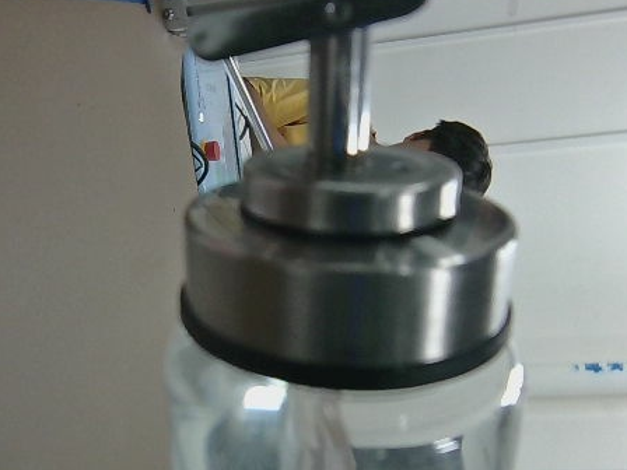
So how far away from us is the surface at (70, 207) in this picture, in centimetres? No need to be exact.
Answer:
41cm
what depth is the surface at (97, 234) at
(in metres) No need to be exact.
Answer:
0.44m
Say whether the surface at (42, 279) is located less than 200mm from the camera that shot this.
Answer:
no
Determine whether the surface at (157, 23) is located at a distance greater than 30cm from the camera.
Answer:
yes
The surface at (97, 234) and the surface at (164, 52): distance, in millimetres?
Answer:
230mm
